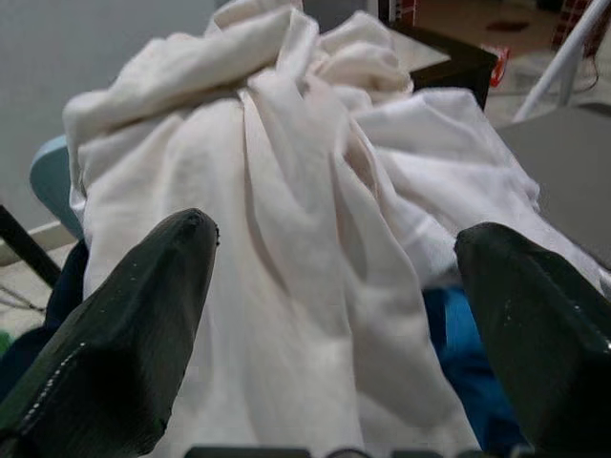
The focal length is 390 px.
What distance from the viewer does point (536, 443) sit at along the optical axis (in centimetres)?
7.0

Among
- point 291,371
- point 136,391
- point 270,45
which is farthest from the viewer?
point 270,45

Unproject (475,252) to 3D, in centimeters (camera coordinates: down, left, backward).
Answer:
(0.6, -4.1, -9.4)

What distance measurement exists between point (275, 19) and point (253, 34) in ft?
0.038

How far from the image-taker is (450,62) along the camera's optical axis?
0.852 meters

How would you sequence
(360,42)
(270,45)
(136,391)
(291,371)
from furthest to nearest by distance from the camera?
1. (360,42)
2. (270,45)
3. (291,371)
4. (136,391)

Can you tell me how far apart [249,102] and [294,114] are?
0.065 ft

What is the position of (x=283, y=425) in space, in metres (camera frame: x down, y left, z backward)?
(0.066, 0.008, -0.127)

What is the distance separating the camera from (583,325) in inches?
2.37

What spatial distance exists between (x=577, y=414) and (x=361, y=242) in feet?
0.288

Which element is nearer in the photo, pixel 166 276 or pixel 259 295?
pixel 166 276

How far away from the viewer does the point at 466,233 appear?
0.340 feet

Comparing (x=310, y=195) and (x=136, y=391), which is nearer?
(x=136, y=391)

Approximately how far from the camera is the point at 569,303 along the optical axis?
0.211 feet

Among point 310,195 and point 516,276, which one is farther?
point 310,195

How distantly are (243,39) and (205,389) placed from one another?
0.146m

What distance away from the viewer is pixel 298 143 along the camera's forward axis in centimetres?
14.7

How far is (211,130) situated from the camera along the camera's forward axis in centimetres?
14.6

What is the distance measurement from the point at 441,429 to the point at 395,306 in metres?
0.047

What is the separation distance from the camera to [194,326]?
86 millimetres

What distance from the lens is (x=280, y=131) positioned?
14.6cm

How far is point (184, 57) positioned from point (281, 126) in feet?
0.212

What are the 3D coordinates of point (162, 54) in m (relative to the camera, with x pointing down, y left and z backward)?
(-0.081, 0.068, -0.180)
